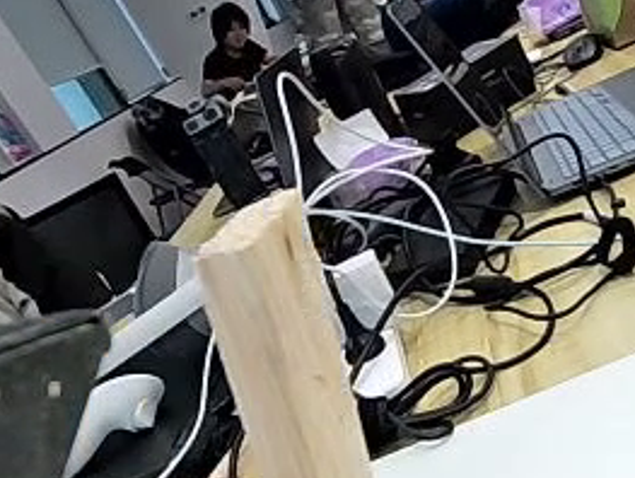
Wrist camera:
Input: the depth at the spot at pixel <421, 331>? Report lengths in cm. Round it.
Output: About 62 centimetres
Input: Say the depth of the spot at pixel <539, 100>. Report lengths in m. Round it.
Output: About 1.10 metres
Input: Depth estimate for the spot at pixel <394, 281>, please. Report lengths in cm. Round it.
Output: About 67 centimetres
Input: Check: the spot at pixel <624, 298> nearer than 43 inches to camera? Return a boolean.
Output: True
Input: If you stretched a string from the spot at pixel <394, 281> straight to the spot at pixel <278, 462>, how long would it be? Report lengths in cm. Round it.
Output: About 54 centimetres
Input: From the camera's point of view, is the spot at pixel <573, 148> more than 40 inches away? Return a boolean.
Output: False
